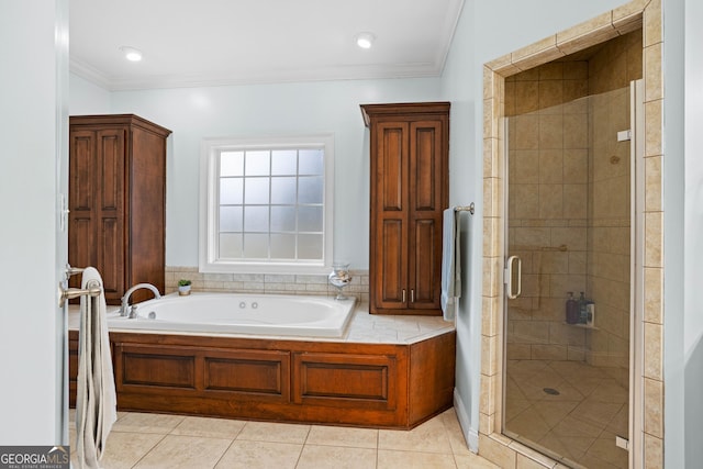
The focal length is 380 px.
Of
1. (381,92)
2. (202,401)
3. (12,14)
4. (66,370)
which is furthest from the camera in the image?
(381,92)

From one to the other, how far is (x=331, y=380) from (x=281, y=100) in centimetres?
251

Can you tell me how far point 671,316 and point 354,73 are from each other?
9.48ft

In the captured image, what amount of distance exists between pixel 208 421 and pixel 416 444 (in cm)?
128

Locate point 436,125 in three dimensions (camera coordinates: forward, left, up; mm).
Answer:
(2867, -647, 826)

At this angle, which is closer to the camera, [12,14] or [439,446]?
[12,14]

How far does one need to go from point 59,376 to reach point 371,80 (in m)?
3.16

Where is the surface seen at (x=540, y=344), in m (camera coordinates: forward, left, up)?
(1.93, -0.97, -0.56)

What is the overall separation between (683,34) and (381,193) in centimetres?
190

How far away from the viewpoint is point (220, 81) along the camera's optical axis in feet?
11.6

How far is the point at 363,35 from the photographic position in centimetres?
281

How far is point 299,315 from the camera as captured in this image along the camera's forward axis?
10.7 ft

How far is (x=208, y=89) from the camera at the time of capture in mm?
3582

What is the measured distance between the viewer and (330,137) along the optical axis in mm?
3455

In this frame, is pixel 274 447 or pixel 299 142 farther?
pixel 299 142

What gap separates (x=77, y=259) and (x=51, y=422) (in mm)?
2819

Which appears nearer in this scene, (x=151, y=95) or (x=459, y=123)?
(x=459, y=123)

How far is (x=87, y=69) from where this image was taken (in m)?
3.37

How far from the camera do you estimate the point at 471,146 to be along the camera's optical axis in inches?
84.4

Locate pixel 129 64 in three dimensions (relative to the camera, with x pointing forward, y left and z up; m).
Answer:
(3.32, 1.96, 1.50)

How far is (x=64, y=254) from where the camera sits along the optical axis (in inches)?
36.8

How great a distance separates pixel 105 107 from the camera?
3.67 meters

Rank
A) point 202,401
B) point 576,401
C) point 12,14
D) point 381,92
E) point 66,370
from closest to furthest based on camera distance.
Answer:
1. point 12,14
2. point 66,370
3. point 576,401
4. point 202,401
5. point 381,92
